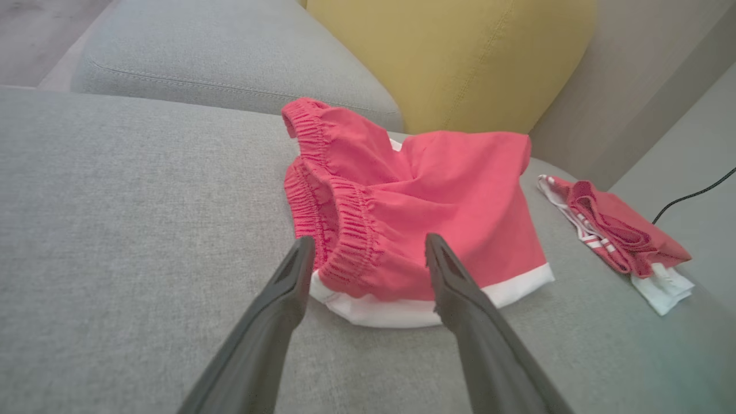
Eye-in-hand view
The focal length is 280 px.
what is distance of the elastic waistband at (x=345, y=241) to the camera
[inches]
~5.1 in
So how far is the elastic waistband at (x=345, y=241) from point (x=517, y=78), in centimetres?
~59.4 cm
